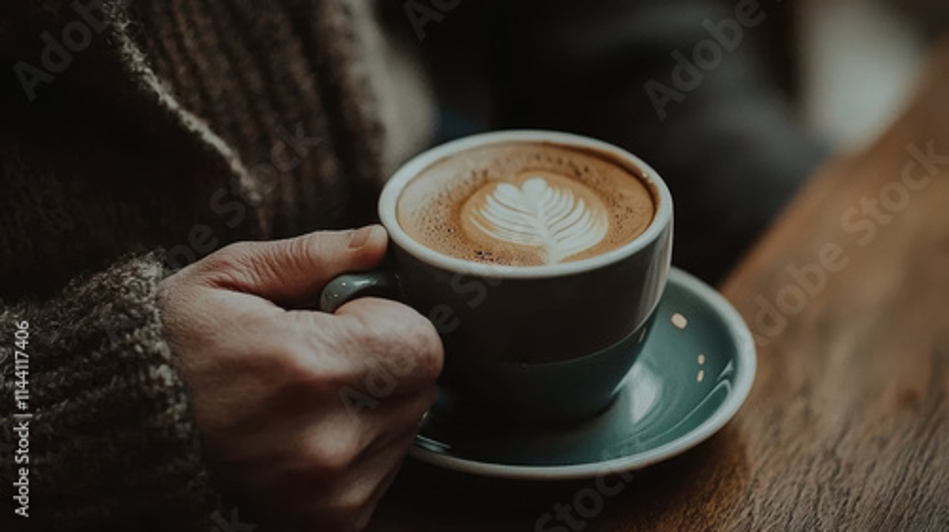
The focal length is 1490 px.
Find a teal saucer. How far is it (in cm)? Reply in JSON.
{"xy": [642, 409], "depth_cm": 53.8}
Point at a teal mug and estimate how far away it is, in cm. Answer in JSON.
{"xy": [526, 306], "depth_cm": 48.5}
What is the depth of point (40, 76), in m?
0.564
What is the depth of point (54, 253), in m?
0.583
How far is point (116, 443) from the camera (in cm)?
47.5
